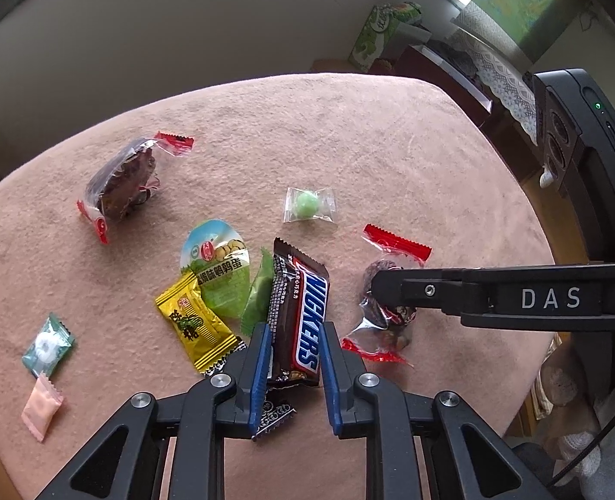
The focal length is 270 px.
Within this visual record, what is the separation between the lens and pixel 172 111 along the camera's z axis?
17.1 cm

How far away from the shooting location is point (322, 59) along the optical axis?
0.695 meters

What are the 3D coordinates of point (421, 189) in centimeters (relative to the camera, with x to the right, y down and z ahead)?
(10.1, -5.4, 21.5)

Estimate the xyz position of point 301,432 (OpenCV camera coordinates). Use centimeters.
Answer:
(-0.2, 9.9, 12.0)

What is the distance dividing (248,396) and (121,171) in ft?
0.402

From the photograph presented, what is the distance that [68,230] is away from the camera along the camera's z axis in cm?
11.8

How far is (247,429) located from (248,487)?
3.40 inches

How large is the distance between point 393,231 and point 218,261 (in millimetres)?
125

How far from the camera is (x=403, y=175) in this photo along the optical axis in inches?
8.43

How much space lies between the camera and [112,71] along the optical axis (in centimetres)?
36.3

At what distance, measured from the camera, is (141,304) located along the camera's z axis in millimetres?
122

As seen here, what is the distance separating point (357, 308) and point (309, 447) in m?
0.088

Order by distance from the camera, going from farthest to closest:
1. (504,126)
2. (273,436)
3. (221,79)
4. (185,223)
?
(504,126), (221,79), (185,223), (273,436)

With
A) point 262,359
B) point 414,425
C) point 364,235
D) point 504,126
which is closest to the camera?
point 414,425

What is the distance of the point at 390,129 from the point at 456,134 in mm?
123

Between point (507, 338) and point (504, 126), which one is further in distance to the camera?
point (504, 126)

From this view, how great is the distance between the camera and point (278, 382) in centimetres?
10.6

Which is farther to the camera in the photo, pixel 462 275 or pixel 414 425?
pixel 462 275

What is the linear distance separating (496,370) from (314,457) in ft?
0.561

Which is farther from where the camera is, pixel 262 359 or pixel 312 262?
pixel 312 262

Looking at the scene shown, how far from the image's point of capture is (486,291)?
0.074 meters

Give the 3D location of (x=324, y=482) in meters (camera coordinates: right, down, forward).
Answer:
(0.012, 0.134, 0.110)

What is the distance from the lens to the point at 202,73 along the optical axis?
53.4 cm
